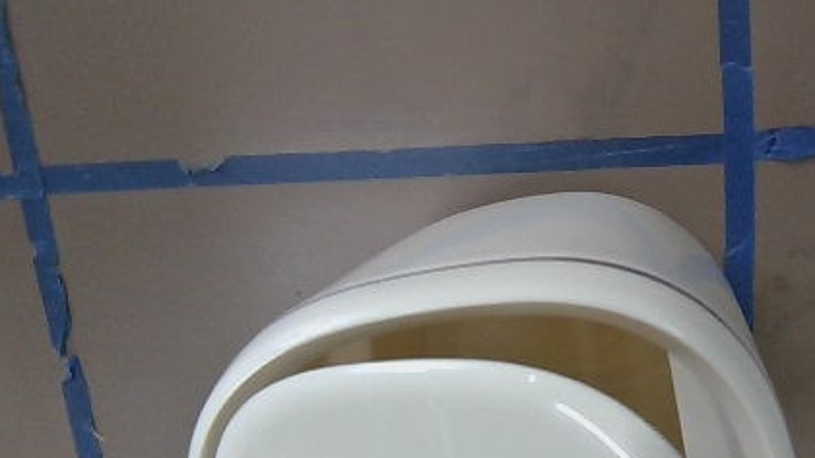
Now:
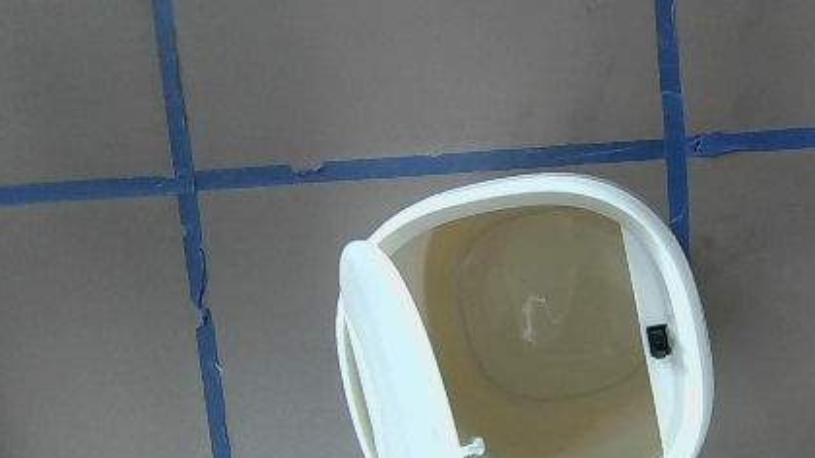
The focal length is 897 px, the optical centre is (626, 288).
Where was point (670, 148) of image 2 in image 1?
[731, 146]
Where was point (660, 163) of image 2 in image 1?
[716, 169]
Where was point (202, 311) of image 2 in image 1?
[68, 360]
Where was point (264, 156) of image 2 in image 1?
[140, 146]
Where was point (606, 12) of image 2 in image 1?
out of view
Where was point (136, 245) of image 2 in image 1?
out of view
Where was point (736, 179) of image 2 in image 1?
out of view
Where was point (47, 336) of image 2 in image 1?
out of view
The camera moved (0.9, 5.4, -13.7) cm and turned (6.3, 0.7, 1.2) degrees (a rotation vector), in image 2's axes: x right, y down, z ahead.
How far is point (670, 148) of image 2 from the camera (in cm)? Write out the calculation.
Match in image 1: (731, 146)
Lens distortion: small
Corrected for the turn = (731, 146) rotated by (-6.3, -0.7, -1.2) degrees = (717, 244)
Shift in y = 244 − 148 = 96 px
Pixels from centre = 244 − 288 = -44 px
Depth = (focal length × move down − pixels from centre × move ahead) ÷ shift = (897 × 5.4 − (-44) × (-13.7)) ÷ 96 = (4843.8 − 602.8) ÷ 96 = 4241 ÷ 96 = 44.2 cm
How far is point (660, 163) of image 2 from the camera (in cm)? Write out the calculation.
Match in image 1: (716, 169)
Lens distortion: small
Corrected for the turn = (716, 169) rotated by (-6.3, -0.7, -1.2) degrees = (703, 267)
Shift in y = 267 − 163 = 104 px
Pixels from centre = 267 − 288 = -21 px
Depth = (focal length × move down − pixels from centre × move ahead) ÷ shift = (897 × 5.4 − (-21) × (-13.7)) ÷ 104 = (4843.8 − 287.7) ÷ 104 = 4556.1 ÷ 104 = 43.8 cm
